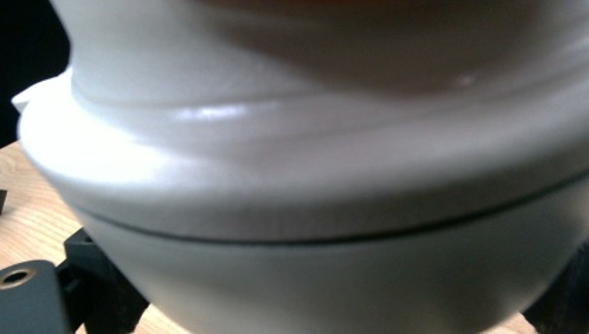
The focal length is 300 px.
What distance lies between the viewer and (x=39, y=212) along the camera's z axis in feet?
0.878

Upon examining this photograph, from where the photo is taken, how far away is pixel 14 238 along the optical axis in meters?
0.245

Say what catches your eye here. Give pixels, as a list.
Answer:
- cup [313,173]

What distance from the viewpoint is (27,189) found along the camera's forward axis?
302mm

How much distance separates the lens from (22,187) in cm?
30.8
